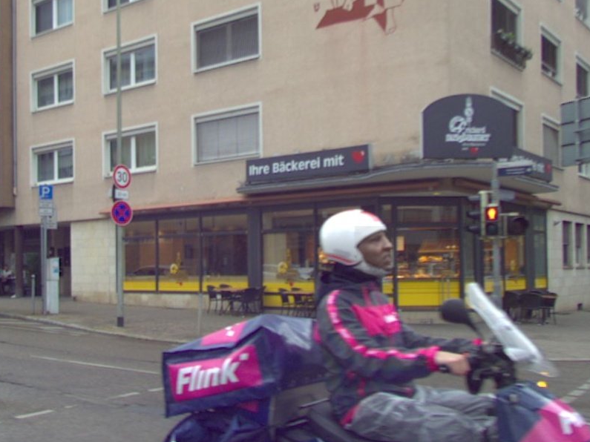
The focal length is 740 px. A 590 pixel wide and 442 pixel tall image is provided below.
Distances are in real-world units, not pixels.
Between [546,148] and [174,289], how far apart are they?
12835 millimetres

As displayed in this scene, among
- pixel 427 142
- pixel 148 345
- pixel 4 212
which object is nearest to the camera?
pixel 148 345

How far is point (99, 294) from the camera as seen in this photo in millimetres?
24897

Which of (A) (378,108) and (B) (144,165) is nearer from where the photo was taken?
(A) (378,108)

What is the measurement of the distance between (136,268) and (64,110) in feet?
24.0

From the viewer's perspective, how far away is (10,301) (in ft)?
90.6

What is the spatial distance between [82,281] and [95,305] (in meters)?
1.12

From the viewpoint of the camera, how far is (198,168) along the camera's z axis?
22542mm

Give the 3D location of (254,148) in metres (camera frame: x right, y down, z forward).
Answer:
(-1.23, -2.03, 21.63)

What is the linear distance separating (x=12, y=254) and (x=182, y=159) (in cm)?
1174

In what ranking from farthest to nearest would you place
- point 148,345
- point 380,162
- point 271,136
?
point 271,136 > point 380,162 > point 148,345

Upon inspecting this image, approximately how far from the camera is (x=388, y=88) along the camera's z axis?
19.5m

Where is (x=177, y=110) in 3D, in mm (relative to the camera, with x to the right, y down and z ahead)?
(-3747, -3371, 23155)

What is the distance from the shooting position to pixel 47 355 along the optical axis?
11.7 meters

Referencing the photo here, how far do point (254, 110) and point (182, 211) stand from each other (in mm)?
3822

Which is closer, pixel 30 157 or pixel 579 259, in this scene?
pixel 30 157

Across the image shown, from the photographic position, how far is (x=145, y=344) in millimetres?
14443

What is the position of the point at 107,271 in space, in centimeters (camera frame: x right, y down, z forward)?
(-641, 167, 2468)

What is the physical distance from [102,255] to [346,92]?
33.6 ft

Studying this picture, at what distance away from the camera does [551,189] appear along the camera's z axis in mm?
22808

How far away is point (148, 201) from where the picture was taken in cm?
2368

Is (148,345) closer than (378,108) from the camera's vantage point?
Yes

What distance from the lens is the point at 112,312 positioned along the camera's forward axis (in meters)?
22.0
